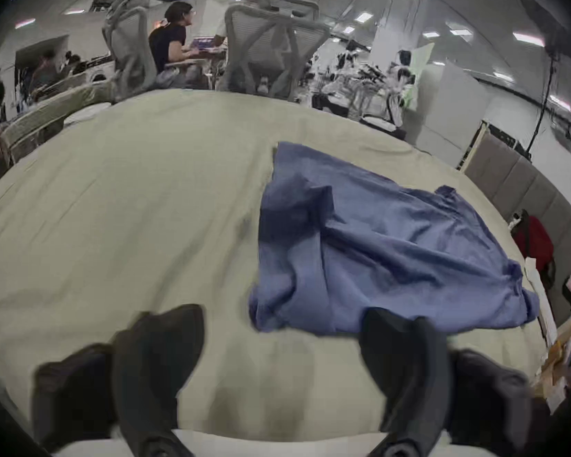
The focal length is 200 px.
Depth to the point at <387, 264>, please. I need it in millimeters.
189 millimeters.
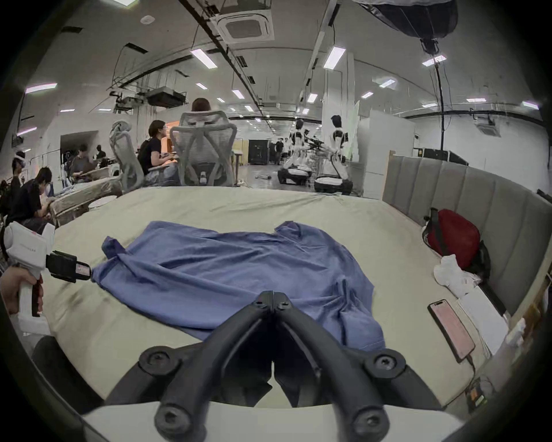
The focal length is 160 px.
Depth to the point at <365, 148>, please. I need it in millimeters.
2615 millimeters.
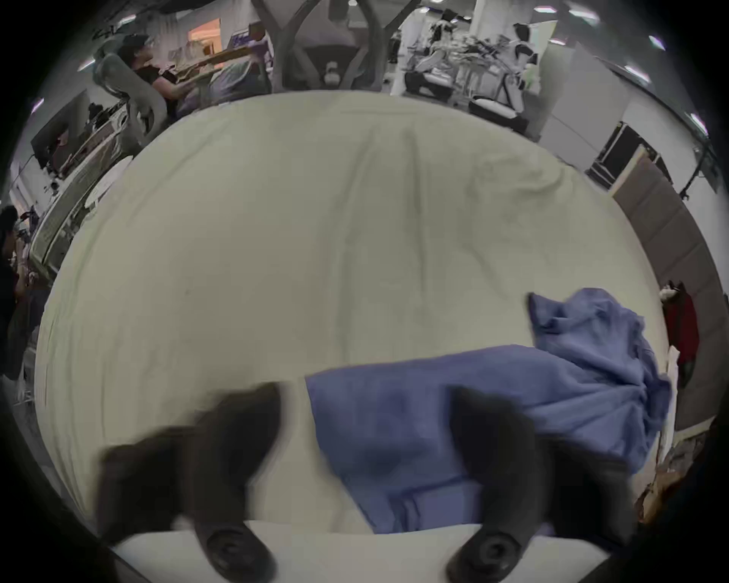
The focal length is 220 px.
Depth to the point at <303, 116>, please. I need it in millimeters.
328 millimeters.
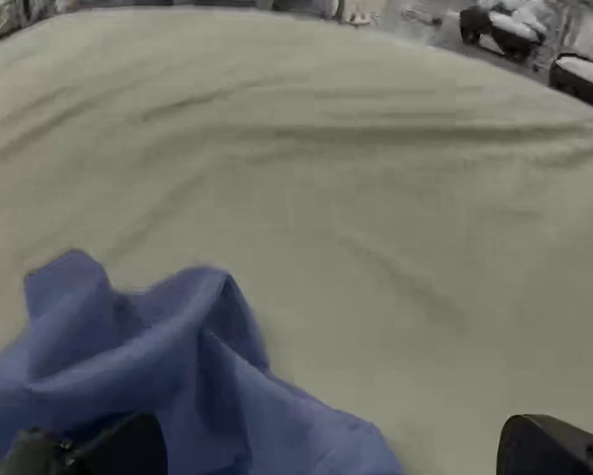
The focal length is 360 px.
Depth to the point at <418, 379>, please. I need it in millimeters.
135 millimeters.
